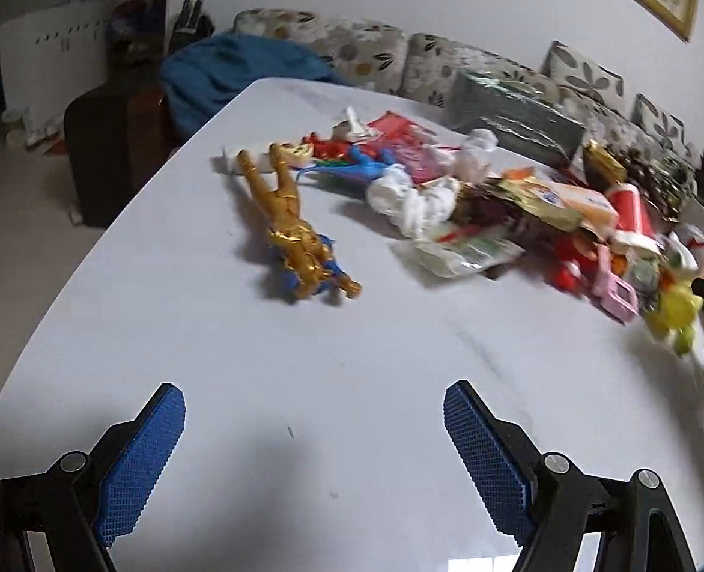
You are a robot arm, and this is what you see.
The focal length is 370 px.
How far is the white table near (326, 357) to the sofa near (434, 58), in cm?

My estimate is 156.9 cm.

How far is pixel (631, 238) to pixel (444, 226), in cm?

My estimate is 22.8 cm.

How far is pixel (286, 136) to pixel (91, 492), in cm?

My estimate is 42.0 cm.

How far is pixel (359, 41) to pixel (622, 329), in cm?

My estimate is 150.6 cm.

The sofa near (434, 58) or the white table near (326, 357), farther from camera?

The sofa.

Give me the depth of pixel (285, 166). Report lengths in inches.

Around 11.6 in.

